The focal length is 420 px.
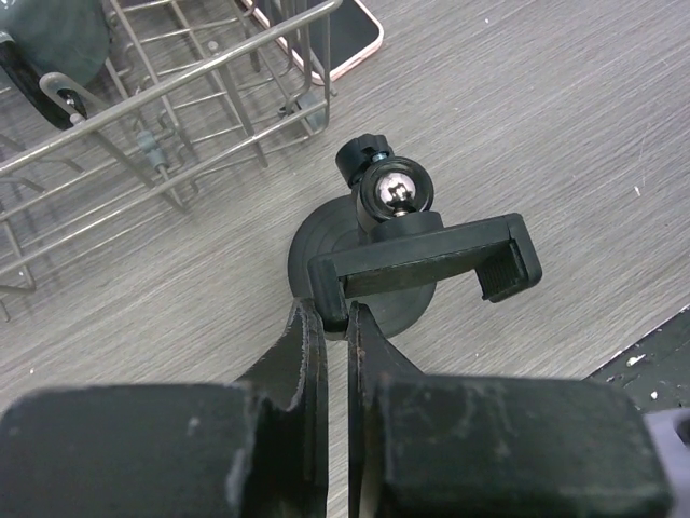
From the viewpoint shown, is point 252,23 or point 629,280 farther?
point 252,23

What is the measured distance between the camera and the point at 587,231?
13.25 inches

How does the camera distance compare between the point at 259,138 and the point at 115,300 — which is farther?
the point at 115,300

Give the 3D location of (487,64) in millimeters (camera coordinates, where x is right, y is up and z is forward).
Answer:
(122, 169, 361)

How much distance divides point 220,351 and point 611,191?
0.34 metres

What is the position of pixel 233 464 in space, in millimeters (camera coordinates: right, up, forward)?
(-8, -15, 31)

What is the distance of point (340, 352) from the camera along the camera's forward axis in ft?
1.03

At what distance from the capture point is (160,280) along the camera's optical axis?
31.7 centimetres

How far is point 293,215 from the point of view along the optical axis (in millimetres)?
330

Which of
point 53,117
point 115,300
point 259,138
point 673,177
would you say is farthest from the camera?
point 673,177

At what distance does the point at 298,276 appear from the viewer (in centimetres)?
31.3

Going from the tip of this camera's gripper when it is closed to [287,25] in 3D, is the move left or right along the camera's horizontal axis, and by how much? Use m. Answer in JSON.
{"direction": "left", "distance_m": 0.021}

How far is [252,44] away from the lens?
169 mm

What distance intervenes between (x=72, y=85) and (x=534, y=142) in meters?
0.33

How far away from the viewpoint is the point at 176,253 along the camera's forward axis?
321 mm

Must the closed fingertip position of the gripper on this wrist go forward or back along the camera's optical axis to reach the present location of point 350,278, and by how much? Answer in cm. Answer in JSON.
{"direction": "back", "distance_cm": 1.9}

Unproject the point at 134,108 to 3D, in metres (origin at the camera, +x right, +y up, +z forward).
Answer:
(-0.084, 0.061, 0.166)

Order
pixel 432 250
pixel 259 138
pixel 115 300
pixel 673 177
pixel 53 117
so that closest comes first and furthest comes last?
pixel 432 250 < pixel 259 138 < pixel 53 117 < pixel 115 300 < pixel 673 177

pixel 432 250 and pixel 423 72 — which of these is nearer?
pixel 432 250

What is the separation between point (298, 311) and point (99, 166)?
23.1 cm

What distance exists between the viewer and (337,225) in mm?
313

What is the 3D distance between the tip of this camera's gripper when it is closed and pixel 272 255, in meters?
0.18

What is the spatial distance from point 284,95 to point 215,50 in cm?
7.3

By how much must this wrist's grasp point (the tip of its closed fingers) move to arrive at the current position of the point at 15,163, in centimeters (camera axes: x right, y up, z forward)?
(-12.3, 5.6, 1.1)

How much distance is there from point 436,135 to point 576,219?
0.432 feet

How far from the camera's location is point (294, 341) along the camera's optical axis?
10.5cm

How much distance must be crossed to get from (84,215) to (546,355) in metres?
0.37
